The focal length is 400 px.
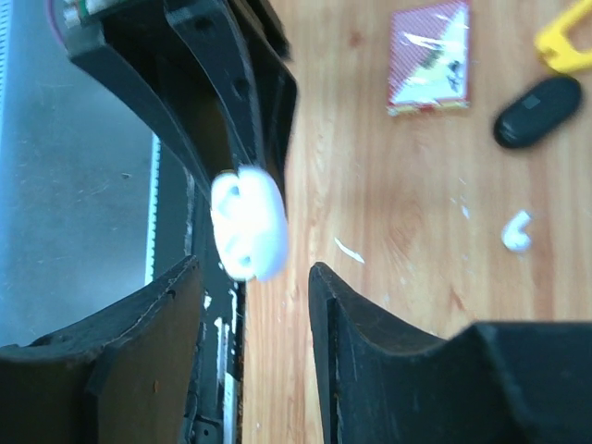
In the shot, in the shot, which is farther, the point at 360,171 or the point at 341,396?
the point at 360,171

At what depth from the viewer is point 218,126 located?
0.225 meters

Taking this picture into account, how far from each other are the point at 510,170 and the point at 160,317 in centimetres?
32.5

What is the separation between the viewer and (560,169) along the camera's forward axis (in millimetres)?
323

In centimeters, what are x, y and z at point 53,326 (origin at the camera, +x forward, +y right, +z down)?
(53.1, -34.0, 14.7)

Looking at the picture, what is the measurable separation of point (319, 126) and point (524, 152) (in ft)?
0.595

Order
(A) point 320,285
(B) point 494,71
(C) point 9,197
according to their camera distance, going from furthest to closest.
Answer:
(C) point 9,197 → (B) point 494,71 → (A) point 320,285

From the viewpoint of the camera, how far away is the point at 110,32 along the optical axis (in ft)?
0.487

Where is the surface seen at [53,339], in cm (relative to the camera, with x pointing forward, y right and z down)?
(7.6, -4.8, 2.4)

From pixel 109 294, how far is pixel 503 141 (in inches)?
18.31

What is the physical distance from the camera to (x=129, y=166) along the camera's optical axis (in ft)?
1.633

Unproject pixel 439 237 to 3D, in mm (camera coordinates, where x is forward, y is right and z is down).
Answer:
(352, 124, 13)

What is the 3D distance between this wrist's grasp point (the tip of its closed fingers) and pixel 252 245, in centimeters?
3.0

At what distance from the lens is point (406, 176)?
367mm

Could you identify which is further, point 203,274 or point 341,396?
point 203,274

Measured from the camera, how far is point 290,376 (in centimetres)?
39.4

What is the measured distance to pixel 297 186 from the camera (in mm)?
407

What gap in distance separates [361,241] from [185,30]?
0.273 meters

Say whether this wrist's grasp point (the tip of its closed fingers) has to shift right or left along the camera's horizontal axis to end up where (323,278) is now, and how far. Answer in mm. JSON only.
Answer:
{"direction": "right", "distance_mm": 24}

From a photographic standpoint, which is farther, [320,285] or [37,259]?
[37,259]

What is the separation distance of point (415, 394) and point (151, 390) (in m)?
0.062

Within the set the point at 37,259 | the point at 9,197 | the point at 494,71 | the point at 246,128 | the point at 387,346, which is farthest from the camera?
the point at 9,197

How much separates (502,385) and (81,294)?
0.575 metres

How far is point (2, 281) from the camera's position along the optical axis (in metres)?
0.586

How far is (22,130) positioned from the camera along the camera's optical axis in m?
0.593

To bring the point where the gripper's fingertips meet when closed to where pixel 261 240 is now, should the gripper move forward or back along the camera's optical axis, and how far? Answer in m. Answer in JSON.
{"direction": "forward", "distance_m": 0.024}

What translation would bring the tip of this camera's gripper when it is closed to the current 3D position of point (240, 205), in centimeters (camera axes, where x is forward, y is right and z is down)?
(4.2, -1.1, -2.5)
